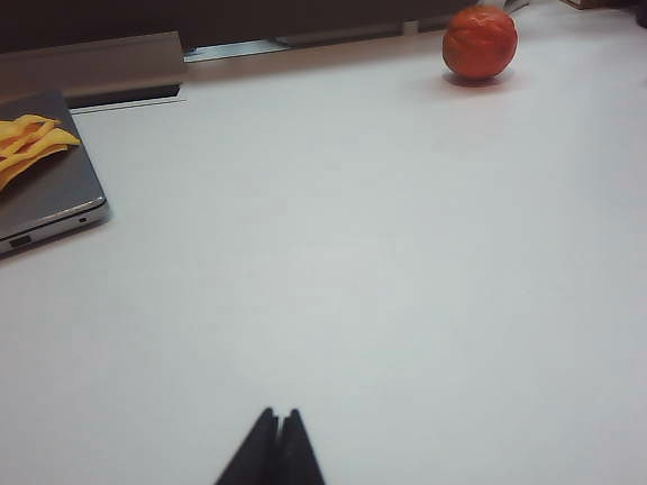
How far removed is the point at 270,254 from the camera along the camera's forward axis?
13.88 inches

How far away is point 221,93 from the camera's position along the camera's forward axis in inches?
24.49

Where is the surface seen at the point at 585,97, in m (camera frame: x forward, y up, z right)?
(0.503, 0.144, 0.260)

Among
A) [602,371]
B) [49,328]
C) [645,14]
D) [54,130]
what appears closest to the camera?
[602,371]

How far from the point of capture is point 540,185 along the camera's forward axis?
0.385m

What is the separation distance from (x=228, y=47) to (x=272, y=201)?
0.462 metres

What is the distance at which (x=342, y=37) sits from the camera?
2.411ft

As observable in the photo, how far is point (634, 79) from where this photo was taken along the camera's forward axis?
20.61 inches

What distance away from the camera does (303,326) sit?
0.295 m

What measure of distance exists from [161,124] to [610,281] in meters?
0.461

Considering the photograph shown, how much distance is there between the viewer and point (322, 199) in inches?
15.88

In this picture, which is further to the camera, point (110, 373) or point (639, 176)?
point (639, 176)

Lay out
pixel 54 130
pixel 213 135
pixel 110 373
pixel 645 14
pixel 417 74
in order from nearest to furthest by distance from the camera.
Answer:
1. pixel 110 373
2. pixel 54 130
3. pixel 213 135
4. pixel 417 74
5. pixel 645 14

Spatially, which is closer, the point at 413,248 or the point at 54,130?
the point at 413,248

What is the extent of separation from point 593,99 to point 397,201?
25.8cm

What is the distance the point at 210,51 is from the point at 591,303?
26.16 inches

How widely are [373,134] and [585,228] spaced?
217 mm

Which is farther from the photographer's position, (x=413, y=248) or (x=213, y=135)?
(x=213, y=135)

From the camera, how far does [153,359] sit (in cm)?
28.7

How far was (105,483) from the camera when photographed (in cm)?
23.2

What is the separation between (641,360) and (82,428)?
0.277 metres

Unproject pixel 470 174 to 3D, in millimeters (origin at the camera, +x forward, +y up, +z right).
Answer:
(410, 55, 118)

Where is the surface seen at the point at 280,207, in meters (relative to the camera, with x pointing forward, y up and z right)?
(0.401, 0.028, -0.034)
